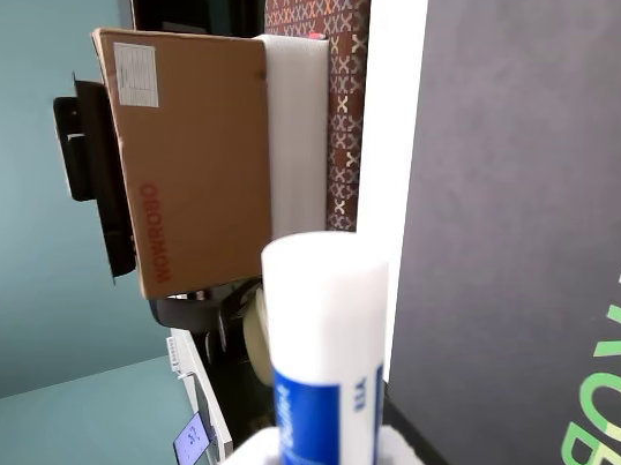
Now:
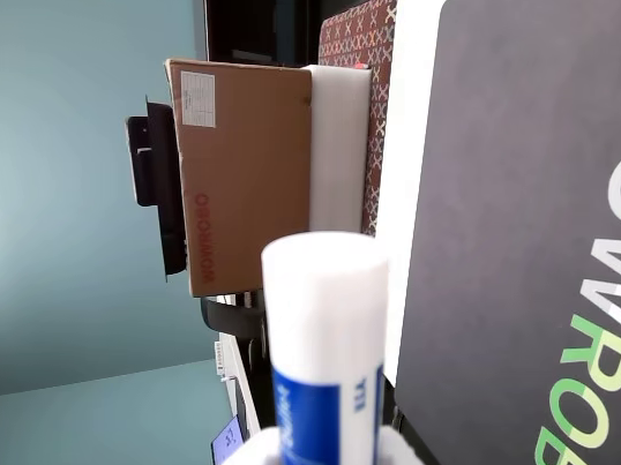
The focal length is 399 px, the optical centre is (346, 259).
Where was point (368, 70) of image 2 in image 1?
[326, 41]
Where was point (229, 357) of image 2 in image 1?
[184, 352]
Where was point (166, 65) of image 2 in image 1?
[95, 36]
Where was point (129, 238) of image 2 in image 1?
[59, 234]
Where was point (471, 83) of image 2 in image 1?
[475, 49]
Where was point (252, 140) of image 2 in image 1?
[202, 120]
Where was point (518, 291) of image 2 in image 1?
[540, 281]
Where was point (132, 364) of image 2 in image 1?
[76, 369]
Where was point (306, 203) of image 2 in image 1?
[266, 189]
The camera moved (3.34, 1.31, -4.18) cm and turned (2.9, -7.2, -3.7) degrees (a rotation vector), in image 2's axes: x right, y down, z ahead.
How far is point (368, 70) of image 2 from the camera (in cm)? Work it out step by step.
In image 1: (326, 41)
Lens distortion: small
Corrected for the turn = (326, 41) rotated by (-2.9, 7.2, 3.7) degrees = (389, 67)
Parallax in x = 389 - 368 = 21 px
Pixels from centre = 389 - 346 = 43 px
Depth = (focal length * move right - pixels from centre * move ahead) / parallax = (399 * 3.34 - 43 * (-4.18)) / 21 = (1332.66 - (-179.74)) / 21 = 1512.4 / 21 = 72.0 cm
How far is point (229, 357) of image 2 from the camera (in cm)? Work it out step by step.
In image 1: (184, 352)
Lens distortion: small
Corrected for the turn = (184, 352) rotated by (-2.9, 7.2, 3.7) degrees = (232, 360)
Parallax in x = 232 - 229 = 3 px, too small to triangulate
Estimated depth ~ 234.7 cm
